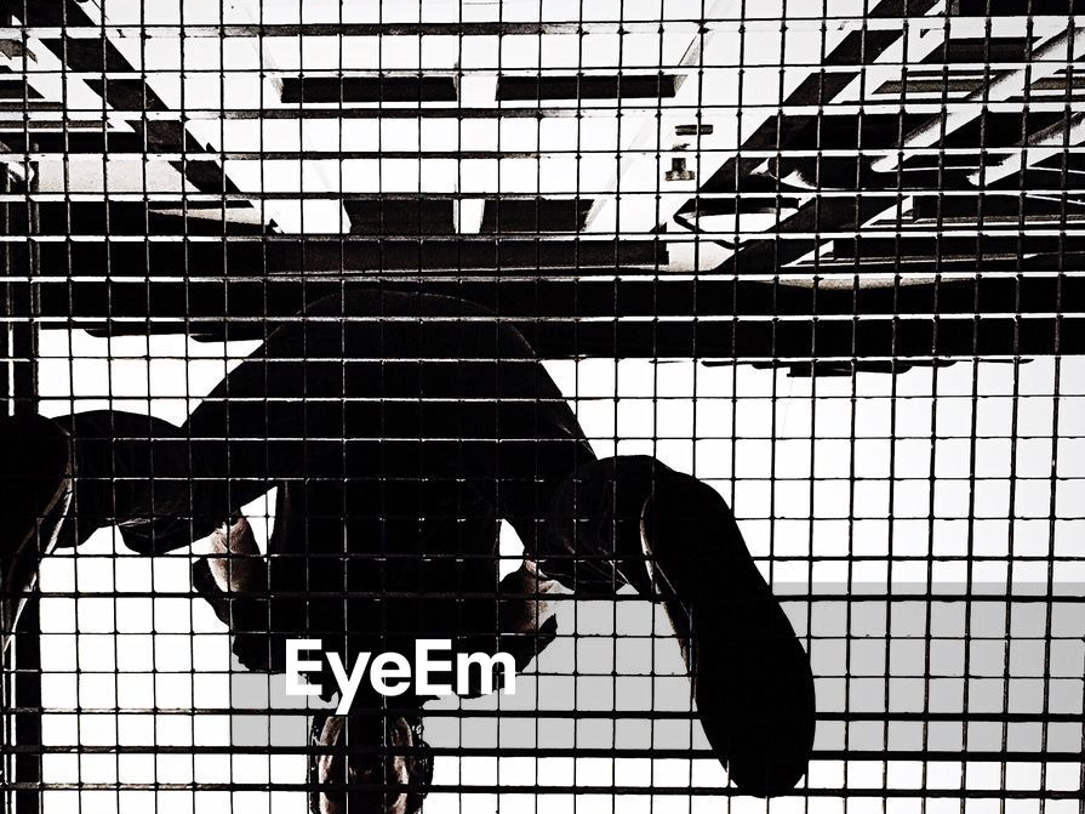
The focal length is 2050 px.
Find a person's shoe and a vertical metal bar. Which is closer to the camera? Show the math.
Person's shoe: at (731, 637), depth ≈ 171.8 cm
Vertical metal bar: at (28, 626), depth ≈ 252.0 cm
Comparison: 171.8 < 252.0
Answer: person's shoe
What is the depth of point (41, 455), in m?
1.836
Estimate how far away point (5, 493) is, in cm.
179.7
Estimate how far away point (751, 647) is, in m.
1.712
